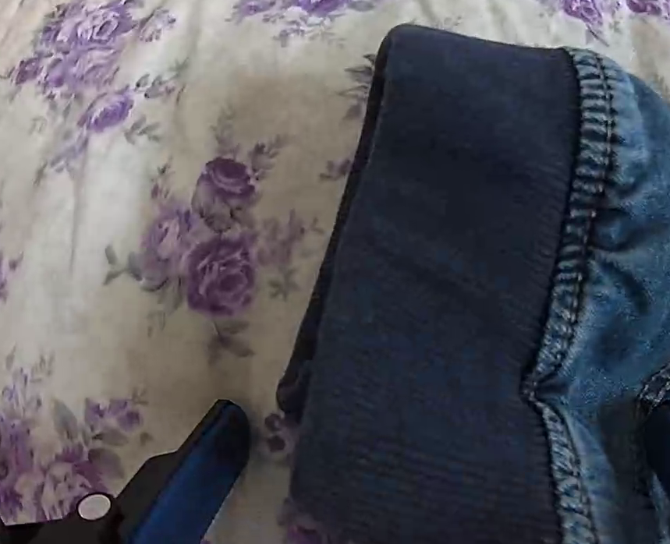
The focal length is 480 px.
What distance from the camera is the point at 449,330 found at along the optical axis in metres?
0.08

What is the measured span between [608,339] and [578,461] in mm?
24

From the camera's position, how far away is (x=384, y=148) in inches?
3.40

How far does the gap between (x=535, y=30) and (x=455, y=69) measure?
0.276 ft

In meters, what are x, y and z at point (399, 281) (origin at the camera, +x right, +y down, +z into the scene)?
(0.011, 0.002, 0.083)

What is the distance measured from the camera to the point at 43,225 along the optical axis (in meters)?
0.13

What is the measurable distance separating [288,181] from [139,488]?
85mm

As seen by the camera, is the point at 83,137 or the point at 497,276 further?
the point at 83,137

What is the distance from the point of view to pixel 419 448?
75 mm

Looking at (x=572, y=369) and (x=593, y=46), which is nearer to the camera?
(x=572, y=369)

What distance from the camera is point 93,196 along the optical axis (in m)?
0.13

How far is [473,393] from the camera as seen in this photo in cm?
7.7

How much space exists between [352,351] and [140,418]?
0.217 feet

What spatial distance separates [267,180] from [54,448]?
0.317 feet

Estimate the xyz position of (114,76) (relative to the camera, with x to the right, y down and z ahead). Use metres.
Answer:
(-0.083, -0.068, 0.149)

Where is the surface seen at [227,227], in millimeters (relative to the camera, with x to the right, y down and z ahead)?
(-29, -12, 126)

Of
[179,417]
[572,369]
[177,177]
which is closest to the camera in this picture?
[572,369]

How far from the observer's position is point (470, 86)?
8.4cm

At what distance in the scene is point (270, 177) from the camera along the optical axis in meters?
0.13

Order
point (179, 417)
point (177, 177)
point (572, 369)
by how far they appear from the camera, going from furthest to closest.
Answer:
point (177, 177) → point (179, 417) → point (572, 369)

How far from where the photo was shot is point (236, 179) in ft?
0.43
